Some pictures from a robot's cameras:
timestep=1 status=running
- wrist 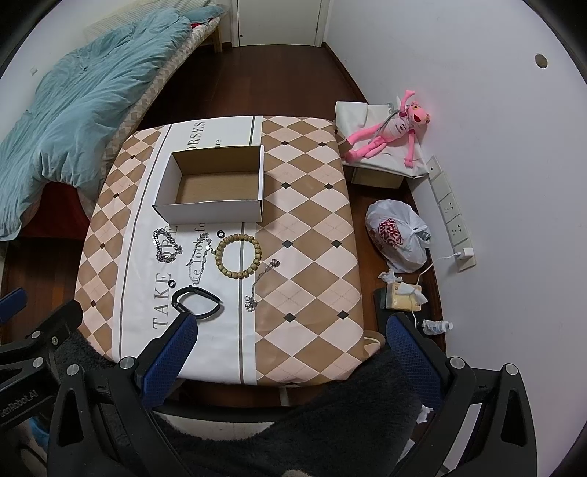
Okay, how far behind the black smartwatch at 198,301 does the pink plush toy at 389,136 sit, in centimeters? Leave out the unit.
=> 45.9
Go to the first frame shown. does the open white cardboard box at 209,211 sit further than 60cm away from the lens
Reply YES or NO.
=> NO
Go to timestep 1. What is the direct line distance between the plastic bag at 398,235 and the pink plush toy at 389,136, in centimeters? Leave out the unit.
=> 43.6
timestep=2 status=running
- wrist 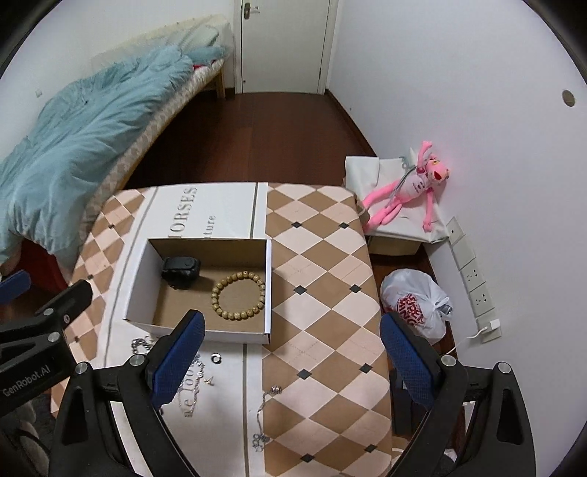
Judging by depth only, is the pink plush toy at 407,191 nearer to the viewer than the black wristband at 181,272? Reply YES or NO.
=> NO
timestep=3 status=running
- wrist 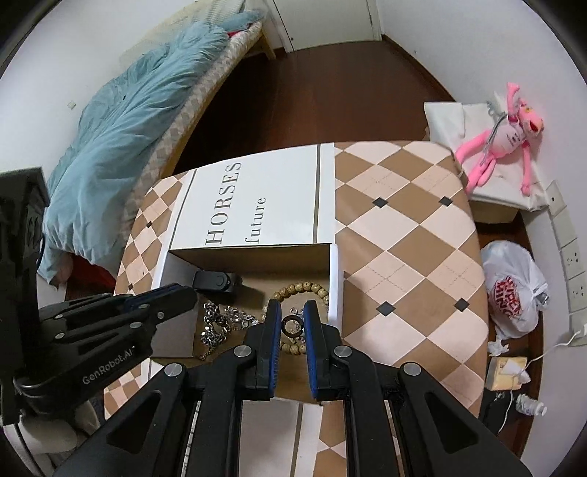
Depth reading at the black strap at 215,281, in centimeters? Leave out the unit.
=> 20.3
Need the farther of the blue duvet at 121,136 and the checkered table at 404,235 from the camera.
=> blue duvet
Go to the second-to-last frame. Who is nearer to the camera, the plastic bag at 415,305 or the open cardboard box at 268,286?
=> open cardboard box
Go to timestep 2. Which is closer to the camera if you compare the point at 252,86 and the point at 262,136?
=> point at 262,136
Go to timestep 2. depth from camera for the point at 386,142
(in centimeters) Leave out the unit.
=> 105.8
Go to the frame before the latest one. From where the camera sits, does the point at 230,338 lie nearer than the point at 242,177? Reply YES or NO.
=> YES
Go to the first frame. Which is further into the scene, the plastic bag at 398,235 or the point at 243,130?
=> plastic bag at 398,235
